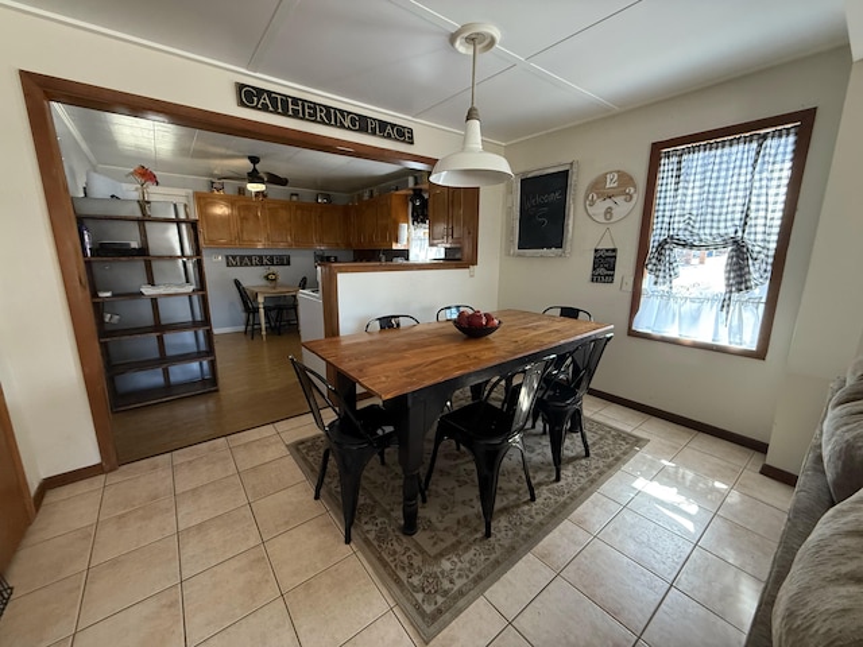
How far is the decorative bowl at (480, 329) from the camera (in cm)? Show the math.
Edges: (453, 324), (501, 325)
Actual size ~ 29.8 cm
Size in the image = sqrt((501 - 453)**2 + (325 - 324)**2) = 48 px
Focal length ~ 350 px
Distance from the camera = focal length * actual size / size in the image = 350 * 29.8 / 48 = 217.3 cm
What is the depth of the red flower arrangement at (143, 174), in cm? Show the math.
Edges: (136, 166), (156, 186)
Actual size ~ 23.6 cm
Size in the image = sqrt((156 - 136)**2 + (186 - 166)**2) = 28 px
Distance from the camera = focal length * actual size / size in the image = 350 * 23.6 / 28 = 295.0 cm
